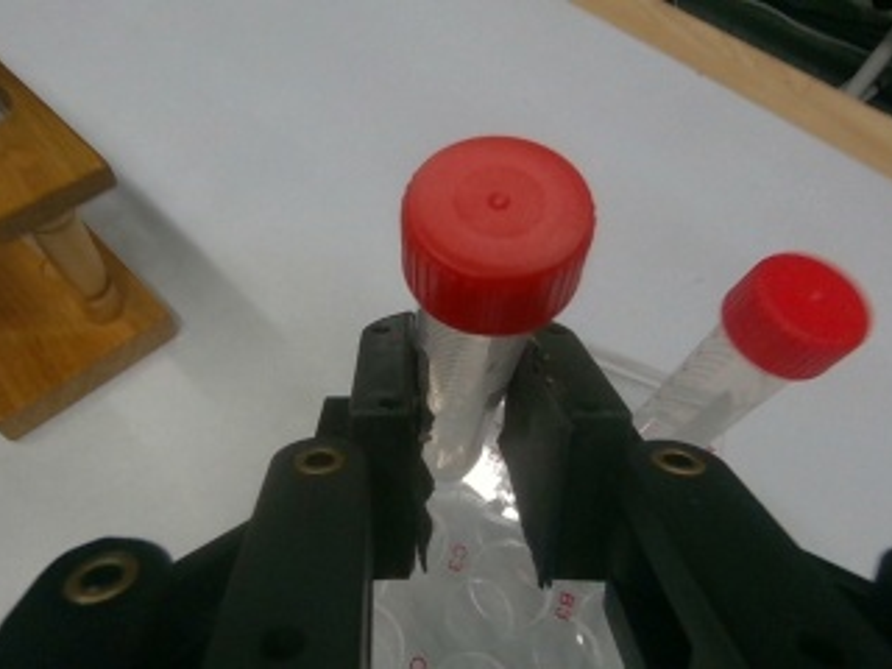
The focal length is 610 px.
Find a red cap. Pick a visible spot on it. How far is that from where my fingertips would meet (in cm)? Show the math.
Where the fingertips would meet: at (451, 369), depth ~ 11.2 cm
Red cap: at (497, 216), depth ~ 5.1 cm
Forward = object depth - fingertip depth = 5.1 - 11.2 = -6.1 cm
Right of the fingertips ~ -0.1 cm
Down from the fingertips ~ -1.6 cm
Total distance = sqrt(forward**2 + right**2 + down**2) = sqrt((-6.1)**2 + (-0.1)**2 + (-1.6)**2) = 6.3 cm
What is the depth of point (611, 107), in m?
0.343
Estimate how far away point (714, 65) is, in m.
0.407
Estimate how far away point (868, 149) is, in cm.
36.7
